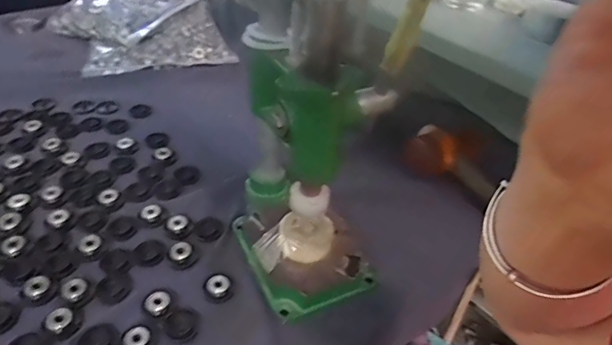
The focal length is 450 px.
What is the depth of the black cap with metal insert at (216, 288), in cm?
46.7
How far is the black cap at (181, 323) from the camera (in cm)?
43.8
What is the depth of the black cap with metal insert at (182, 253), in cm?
49.4
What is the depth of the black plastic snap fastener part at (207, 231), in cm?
52.7
